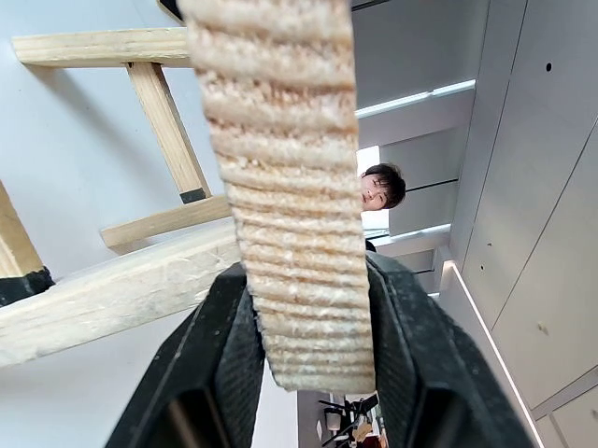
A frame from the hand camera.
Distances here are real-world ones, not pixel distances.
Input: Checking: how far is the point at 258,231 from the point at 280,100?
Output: Just about 0.027m.
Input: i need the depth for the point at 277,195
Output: It's 0.061m away.
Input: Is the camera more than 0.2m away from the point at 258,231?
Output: nope
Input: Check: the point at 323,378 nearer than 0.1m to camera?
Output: yep
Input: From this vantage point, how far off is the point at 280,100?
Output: 0.056m, roughly.
